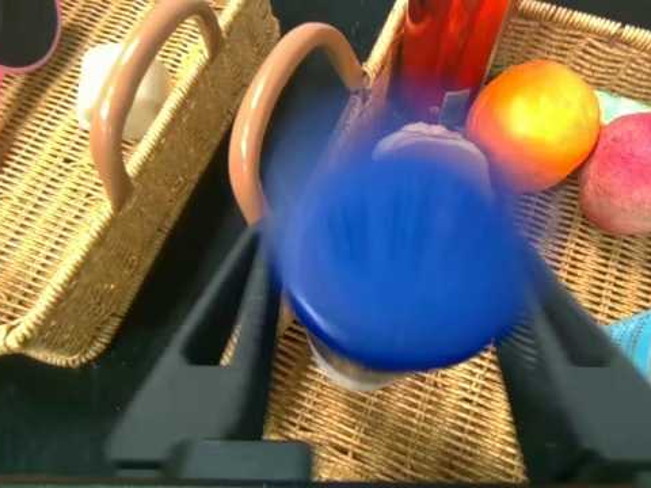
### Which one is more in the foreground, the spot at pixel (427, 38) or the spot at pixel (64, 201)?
the spot at pixel (427, 38)

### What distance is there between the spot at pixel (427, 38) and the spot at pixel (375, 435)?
about 22.8 cm

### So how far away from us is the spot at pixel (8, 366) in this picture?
about 27.5 cm

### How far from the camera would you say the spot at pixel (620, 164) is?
about 23.2 cm

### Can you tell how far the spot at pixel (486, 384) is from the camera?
about 24.8 cm

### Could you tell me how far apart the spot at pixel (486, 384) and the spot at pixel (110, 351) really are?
about 22.7 cm

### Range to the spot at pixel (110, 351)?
about 27.5 cm

